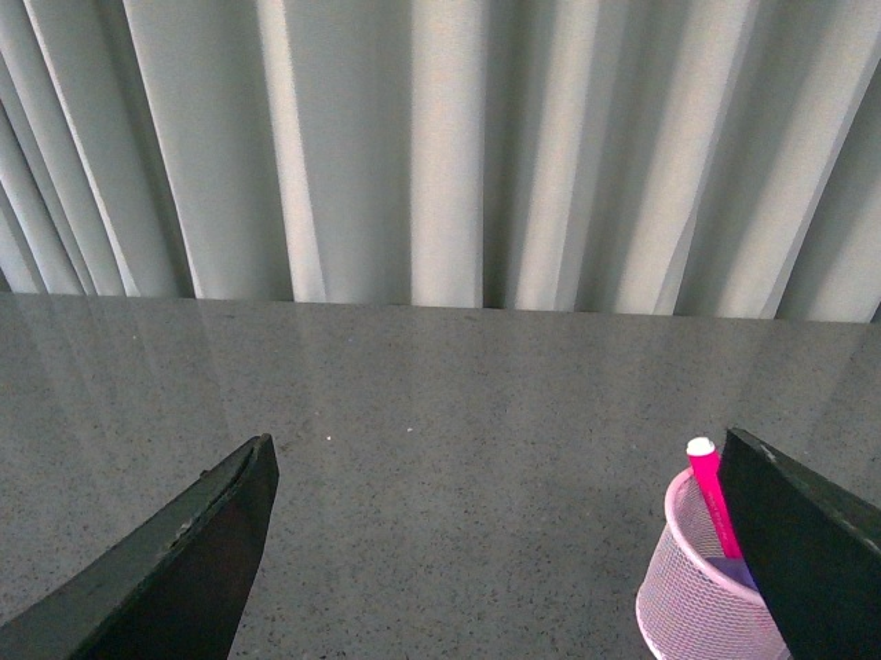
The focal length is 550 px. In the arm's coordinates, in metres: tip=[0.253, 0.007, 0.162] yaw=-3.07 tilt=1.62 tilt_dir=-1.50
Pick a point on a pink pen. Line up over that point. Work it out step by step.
Pink pen: at (705, 461)
Spot straight below the gripper: below the image
Error right in the image ≈ 0.125 m
Error up in the image ≈ 0.131 m
Image right, in the arm's axes = (cos(yaw), sin(yaw)) = (cos(-3.07), sin(-3.07)) = (-0.997, -0.072)
Image up, in the arm's axes = (-sin(yaw), cos(yaw)) = (0.072, -0.997)
Move = error right × image right + error up × image up = 0.125 × (-0.997, -0.072) + 0.131 × (0.072, -0.997) = (-0.115, -0.140) m
Goal = tip + move = (0.253, 0.007) + (-0.115, -0.140) = (0.138, -0.133) m
Length of the move = √((-0.115)² + (-0.140)²) = 0.181 m
Lined up already (within 0.02 m)? 0.181 ≥ 0.02, so no
